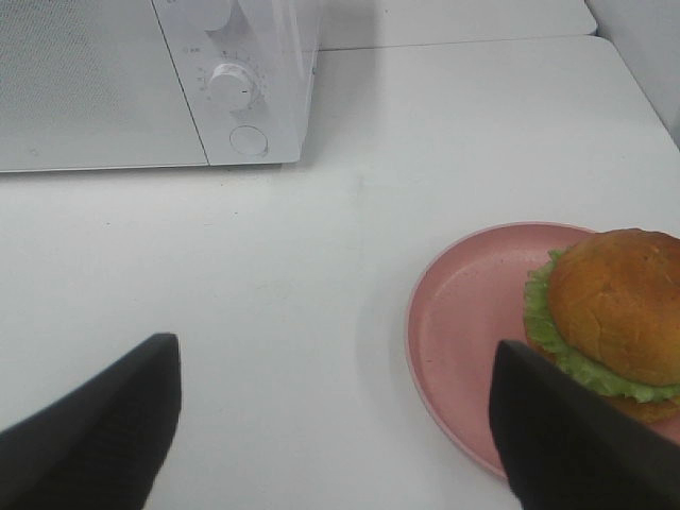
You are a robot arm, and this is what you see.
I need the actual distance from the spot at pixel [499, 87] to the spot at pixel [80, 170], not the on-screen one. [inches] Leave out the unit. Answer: 18.1
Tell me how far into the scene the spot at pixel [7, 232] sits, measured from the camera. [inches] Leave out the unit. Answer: 19.9
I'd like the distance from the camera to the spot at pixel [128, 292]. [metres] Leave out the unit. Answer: 0.444
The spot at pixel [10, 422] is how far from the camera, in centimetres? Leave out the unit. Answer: 37.8
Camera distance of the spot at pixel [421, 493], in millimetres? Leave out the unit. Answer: 321
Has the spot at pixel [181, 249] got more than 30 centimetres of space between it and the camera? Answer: yes
